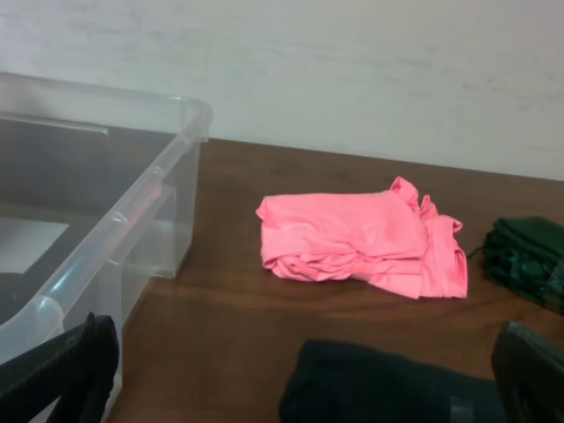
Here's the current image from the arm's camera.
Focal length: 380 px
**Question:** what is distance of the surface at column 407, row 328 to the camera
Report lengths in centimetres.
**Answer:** 31.8 cm

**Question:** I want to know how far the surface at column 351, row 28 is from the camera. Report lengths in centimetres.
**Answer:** 52.1 cm

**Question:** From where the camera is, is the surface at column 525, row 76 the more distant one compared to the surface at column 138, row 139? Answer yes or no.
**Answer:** yes

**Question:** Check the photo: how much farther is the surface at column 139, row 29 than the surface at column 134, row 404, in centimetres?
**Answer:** 28.9 cm

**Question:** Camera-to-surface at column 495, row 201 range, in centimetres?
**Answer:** 53.3 cm

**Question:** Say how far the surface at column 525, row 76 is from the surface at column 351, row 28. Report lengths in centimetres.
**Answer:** 27.2 cm

